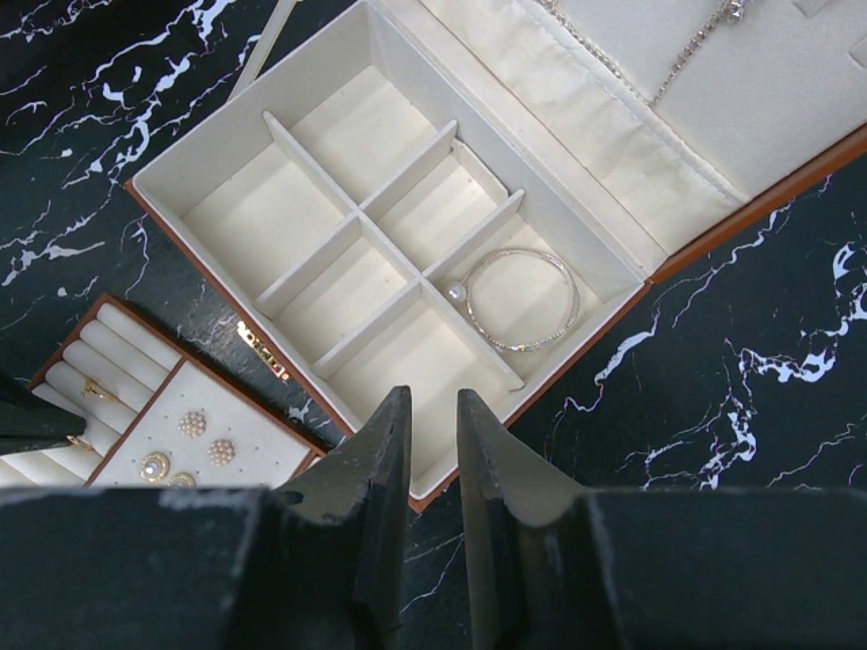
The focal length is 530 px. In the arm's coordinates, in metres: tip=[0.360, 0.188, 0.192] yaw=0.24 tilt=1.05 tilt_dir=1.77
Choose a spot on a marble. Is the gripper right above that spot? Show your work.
Marble: pixel (724, 385)
Going straight down, the gripper lands at: (418, 413)
Offset right in the image ≈ 0.196 m
Offset up in the image ≈ 0.016 m
Image right, in the arm's axes = (cos(yaw), sin(yaw)) = (cos(0.24), sin(0.24)) = (0.971, 0.238)
Image up, in the arm's axes = (-sin(yaw), cos(yaw)) = (-0.238, 0.971)
Move = offset right × image right + offset up × image up = 0.196 × (0.971, 0.238) + 0.016 × (-0.238, 0.971) = (0.187, 0.062) m
Goal = tip + move = (0.360, 0.188) + (0.187, 0.062) = (0.547, 0.250) m
Length of the move = √(0.187² + 0.062²) = 0.197 m
Lined up (within 0.02 m)? 0.197 ≥ 0.02, so no
